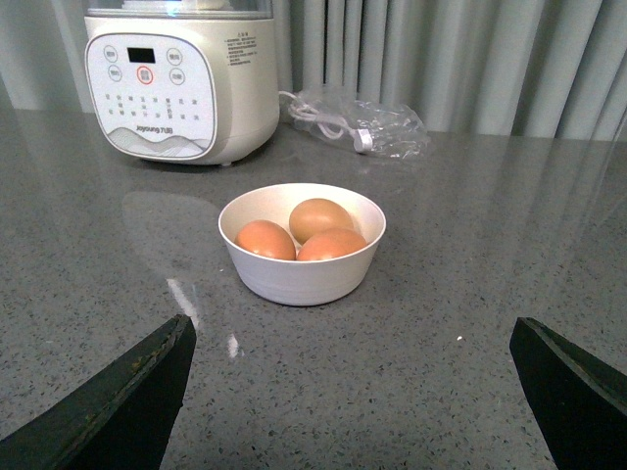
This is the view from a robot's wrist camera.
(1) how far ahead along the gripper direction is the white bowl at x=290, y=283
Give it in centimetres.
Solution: ~12.4 cm.
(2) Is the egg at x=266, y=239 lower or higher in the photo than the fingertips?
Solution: Higher.
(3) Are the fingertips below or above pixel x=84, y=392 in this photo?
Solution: Above.
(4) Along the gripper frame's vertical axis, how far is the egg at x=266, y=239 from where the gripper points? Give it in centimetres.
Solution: Down by 6.4 cm.
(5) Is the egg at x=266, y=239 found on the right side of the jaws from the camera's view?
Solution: Nope.
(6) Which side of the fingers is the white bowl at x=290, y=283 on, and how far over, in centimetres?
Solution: Left by 2.4 cm.
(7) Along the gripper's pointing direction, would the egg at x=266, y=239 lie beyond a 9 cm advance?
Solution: Yep.
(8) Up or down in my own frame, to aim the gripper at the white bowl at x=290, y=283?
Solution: Down.
